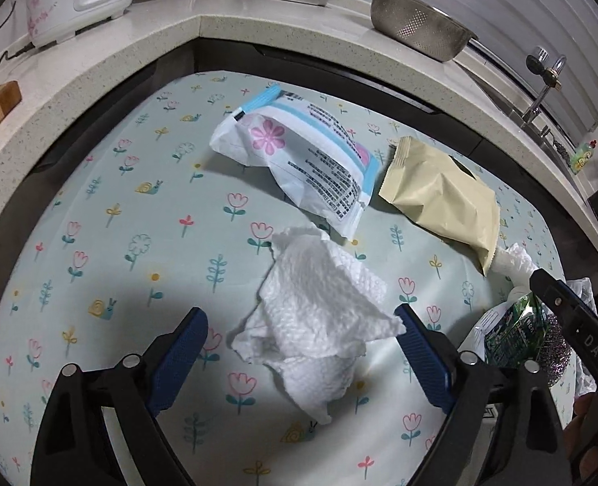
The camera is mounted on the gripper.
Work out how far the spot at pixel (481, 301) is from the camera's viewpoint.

Approx. 6.9 inches.

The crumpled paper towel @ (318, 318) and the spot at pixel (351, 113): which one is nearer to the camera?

The crumpled paper towel @ (318, 318).

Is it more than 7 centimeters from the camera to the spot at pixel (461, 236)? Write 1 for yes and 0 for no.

1

